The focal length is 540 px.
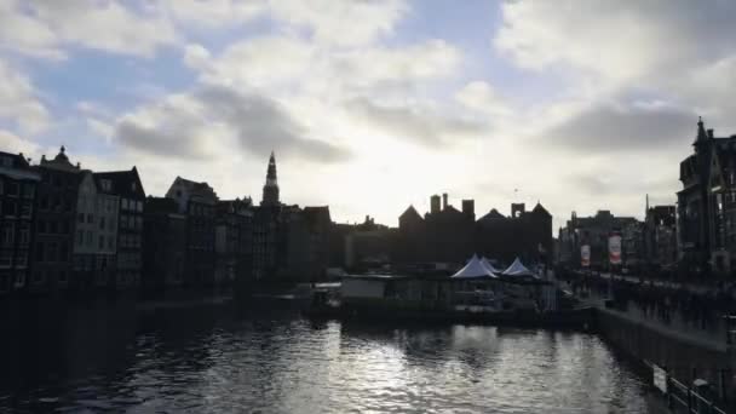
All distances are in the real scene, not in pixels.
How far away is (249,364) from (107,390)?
8.63 metres

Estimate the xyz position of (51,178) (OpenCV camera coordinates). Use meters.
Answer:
(-42.86, -3.85, 73.69)

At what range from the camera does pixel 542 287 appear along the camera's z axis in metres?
60.4

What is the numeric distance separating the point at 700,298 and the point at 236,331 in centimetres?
3488

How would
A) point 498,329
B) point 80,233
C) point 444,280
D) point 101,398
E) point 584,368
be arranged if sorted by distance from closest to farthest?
point 101,398, point 584,368, point 498,329, point 444,280, point 80,233

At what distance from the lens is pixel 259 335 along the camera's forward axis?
143 ft

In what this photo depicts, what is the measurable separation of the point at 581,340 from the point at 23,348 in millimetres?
40366

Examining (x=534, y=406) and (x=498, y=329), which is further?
(x=498, y=329)

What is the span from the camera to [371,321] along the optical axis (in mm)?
57469

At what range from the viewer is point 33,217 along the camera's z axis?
69.6m

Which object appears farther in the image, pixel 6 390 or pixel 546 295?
pixel 546 295

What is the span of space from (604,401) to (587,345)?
1771 centimetres

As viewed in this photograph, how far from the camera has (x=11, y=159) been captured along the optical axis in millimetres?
66750

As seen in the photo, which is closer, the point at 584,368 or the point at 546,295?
the point at 584,368

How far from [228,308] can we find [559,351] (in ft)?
131

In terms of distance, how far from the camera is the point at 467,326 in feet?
177

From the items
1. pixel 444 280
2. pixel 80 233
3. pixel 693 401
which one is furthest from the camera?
pixel 80 233

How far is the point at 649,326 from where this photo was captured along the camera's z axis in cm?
3269

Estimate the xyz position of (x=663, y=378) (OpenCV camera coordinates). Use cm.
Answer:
(1340, 775, 2464)

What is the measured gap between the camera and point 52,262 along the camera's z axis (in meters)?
72.4

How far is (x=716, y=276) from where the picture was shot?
5656 cm

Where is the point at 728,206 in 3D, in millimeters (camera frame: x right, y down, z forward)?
(52769, -89, 79750)

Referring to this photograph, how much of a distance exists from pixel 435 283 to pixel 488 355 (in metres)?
25.5
